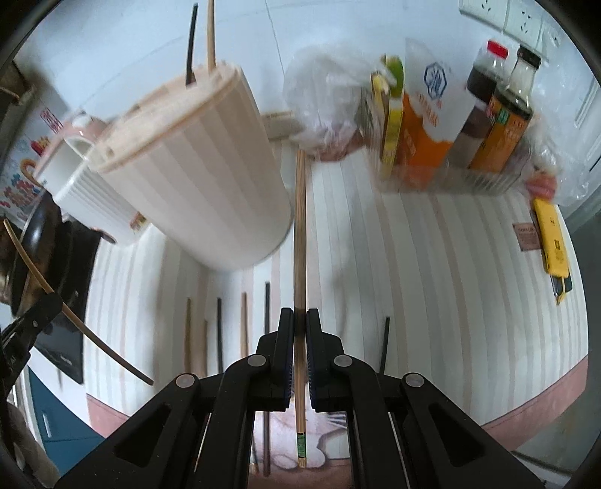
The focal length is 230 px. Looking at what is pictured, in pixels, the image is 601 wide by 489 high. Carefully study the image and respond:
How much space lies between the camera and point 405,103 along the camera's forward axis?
22.9 cm

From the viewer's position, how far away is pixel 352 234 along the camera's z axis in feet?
0.936

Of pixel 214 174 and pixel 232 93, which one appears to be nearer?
pixel 232 93

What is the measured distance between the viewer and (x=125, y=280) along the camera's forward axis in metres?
0.314

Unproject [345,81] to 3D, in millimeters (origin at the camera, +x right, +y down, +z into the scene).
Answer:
(58, -222, 232)

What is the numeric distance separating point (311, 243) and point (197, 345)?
0.643ft

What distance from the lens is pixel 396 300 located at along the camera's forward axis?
0.246 m

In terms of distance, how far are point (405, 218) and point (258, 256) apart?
196mm

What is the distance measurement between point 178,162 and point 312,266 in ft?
0.631

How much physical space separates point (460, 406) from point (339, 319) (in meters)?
0.195

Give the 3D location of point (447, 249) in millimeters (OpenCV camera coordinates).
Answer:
(193, -8, 258)

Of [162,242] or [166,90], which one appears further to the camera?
[162,242]

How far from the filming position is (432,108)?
0.181 m

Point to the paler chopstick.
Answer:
(299, 233)

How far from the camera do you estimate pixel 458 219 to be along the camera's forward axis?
0.888 feet

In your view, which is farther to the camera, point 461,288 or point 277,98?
point 277,98

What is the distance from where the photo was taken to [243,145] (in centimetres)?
15.6

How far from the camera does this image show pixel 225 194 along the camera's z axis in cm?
17.1

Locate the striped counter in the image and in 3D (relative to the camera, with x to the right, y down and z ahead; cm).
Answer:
(432, 271), at (16.2, 2.0, 25.1)
